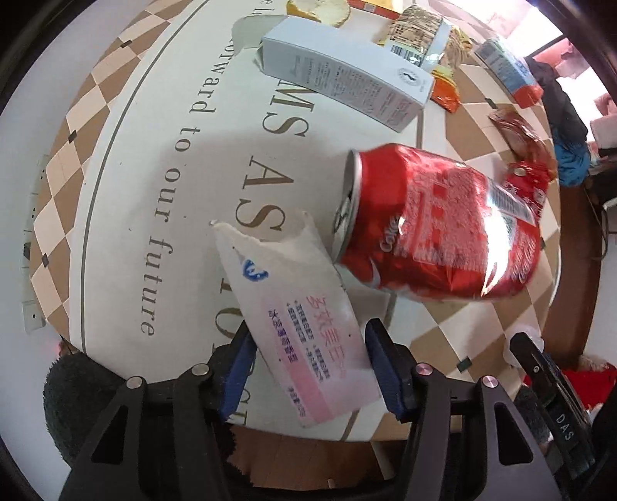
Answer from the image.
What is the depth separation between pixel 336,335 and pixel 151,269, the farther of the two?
Approximately 2.3 cm
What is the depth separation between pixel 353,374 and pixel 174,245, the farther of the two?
Approximately 2.3 cm
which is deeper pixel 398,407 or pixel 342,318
Pixel 342,318
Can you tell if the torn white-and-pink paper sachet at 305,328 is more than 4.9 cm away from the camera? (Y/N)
Y
